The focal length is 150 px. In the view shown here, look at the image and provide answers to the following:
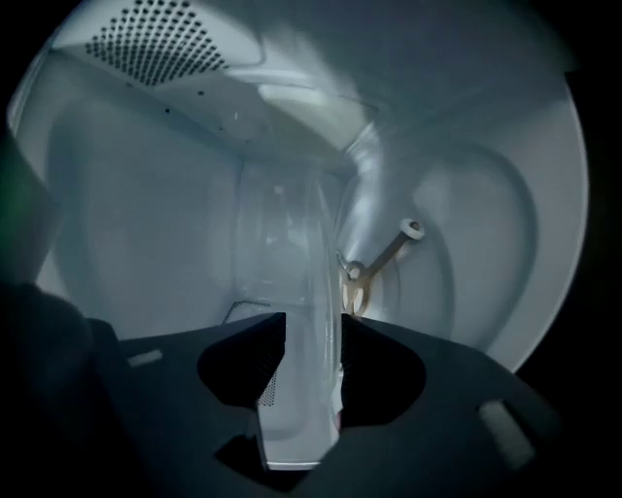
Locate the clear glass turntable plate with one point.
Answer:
(291, 254)

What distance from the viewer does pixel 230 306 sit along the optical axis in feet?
0.922
